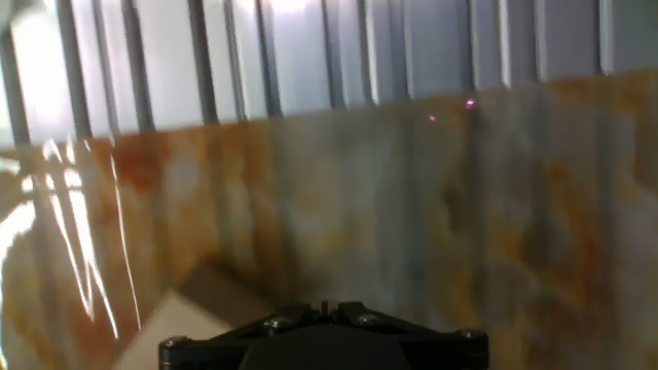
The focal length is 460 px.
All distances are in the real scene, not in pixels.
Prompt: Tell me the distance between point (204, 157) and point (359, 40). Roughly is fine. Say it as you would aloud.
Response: five inches

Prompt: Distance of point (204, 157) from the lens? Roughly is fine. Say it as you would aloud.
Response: eleven inches

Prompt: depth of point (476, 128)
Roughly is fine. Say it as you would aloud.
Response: eleven inches

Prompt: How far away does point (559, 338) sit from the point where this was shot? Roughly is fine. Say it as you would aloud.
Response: twelve inches

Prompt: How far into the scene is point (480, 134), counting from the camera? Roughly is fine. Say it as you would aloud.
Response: eleven inches

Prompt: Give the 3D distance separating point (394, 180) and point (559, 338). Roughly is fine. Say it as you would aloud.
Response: six inches

